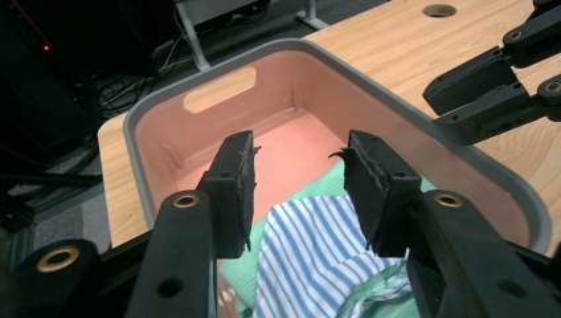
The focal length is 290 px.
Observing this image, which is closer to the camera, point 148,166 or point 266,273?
point 266,273

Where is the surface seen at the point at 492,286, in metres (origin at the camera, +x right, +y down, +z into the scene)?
(0.036, 0.021, 0.048)

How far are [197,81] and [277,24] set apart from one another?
1861mm

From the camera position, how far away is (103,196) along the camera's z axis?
120.7 centimetres

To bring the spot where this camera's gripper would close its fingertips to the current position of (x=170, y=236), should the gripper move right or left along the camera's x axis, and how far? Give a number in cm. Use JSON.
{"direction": "left", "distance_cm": 3.3}

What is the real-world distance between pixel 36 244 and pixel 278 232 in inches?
52.44

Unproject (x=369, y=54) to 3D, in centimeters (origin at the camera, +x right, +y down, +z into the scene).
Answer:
(12.8, -15.0, 41.2)

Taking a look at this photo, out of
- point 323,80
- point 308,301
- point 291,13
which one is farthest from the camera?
point 291,13

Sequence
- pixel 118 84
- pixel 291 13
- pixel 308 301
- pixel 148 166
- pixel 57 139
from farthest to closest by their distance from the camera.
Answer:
pixel 291 13
pixel 118 84
pixel 57 139
pixel 148 166
pixel 308 301

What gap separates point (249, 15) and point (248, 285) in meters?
2.194

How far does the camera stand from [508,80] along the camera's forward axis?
15.2cm

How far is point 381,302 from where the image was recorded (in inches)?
7.63

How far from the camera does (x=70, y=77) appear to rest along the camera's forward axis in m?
1.441

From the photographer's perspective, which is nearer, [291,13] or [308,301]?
[308,301]

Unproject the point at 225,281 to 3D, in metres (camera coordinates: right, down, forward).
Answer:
(-0.040, 0.089, 0.208)

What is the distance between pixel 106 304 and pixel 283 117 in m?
0.298

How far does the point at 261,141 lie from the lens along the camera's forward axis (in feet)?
1.072

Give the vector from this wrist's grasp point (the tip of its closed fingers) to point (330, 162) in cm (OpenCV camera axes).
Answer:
(4.1, 0.1, 18.2)

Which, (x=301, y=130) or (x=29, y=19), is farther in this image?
(x=29, y=19)

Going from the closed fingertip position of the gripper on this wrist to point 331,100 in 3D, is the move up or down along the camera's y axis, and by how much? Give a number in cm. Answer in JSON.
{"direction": "up", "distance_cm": 6.2}

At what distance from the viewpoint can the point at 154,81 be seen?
1.699 meters

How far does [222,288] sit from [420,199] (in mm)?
174

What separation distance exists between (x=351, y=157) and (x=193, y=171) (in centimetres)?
24.1

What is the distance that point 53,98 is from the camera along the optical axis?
1155mm

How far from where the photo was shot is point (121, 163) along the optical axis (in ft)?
1.116

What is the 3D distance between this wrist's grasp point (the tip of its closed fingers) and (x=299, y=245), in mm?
115

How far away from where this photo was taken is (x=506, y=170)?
16.6 centimetres
